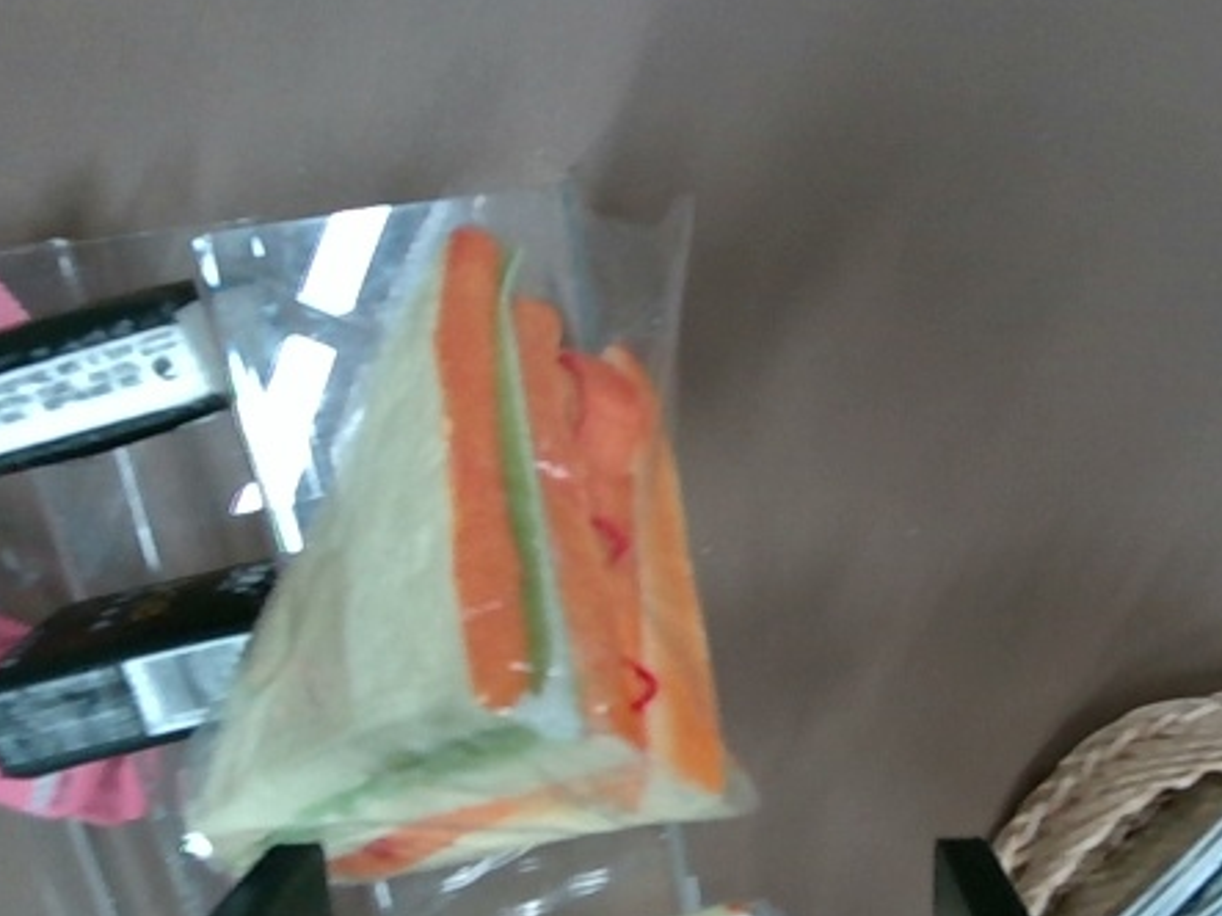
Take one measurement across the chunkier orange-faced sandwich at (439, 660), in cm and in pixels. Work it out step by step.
True size ≈ 9.1 cm
Edges: (383, 348), (475, 853)
Size in pixels = √((475 − 383)² + (853 − 348)²) = 513 px
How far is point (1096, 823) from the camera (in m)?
0.39
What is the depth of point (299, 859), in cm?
13.2
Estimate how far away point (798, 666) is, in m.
0.42
